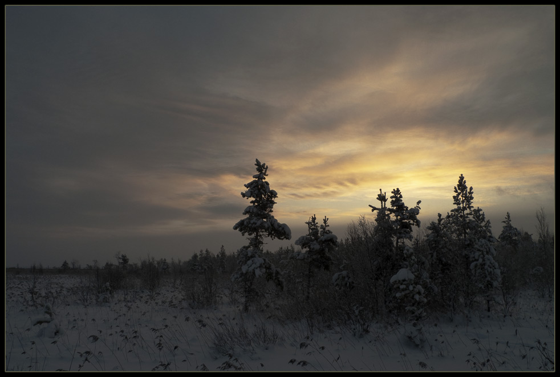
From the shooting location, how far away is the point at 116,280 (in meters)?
31.1

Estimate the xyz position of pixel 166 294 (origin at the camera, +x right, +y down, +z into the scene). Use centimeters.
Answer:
(-1142, 1067, 3139)

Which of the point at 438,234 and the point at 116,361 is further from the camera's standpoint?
the point at 438,234

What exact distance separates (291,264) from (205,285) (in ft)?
31.4

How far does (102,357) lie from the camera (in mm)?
10828

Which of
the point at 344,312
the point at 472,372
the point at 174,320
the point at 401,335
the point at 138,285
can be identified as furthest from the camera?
the point at 138,285

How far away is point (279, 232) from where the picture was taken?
2128cm

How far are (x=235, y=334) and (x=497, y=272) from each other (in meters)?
15.7

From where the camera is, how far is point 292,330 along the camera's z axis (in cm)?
1493

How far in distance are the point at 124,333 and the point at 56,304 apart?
13.2 m

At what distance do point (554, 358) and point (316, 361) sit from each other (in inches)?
278

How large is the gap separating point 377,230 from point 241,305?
12825 millimetres

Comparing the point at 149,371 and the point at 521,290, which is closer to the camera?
the point at 149,371

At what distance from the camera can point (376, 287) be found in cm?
1658

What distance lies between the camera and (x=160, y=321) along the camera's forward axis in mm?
18047

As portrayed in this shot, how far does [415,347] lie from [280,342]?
16.0ft

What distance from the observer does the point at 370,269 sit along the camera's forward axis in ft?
55.2

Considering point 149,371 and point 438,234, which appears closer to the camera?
point 149,371

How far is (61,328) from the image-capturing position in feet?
47.9

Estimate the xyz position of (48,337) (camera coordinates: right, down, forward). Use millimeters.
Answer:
(-9959, 6407, 13438)

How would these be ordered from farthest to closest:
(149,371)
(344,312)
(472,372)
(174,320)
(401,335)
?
(174,320), (344,312), (401,335), (149,371), (472,372)

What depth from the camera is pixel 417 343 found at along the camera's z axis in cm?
1087

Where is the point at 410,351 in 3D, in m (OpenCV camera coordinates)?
(4.46, 5.59, 10.70)
